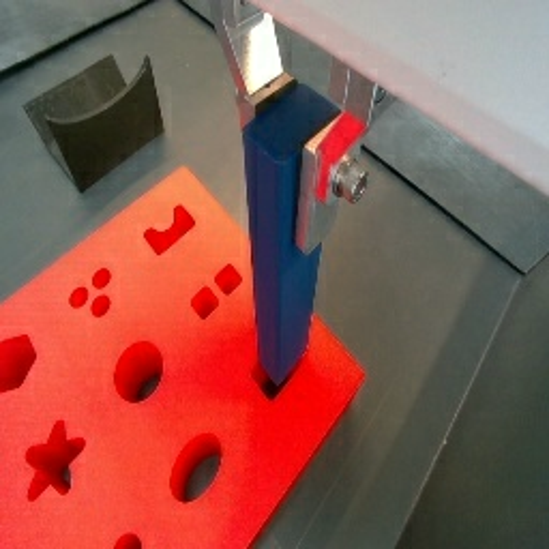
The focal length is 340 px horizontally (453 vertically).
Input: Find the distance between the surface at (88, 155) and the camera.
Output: 37.3 cm.
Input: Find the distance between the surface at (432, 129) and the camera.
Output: 38.9 cm.
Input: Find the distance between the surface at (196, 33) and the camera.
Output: 53.6 cm.
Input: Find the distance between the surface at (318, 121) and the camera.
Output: 12.0 cm.
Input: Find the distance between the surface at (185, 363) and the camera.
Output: 24.9 cm.
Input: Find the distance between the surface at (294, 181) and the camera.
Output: 12.1 cm.
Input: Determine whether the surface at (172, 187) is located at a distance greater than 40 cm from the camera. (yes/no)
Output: No.
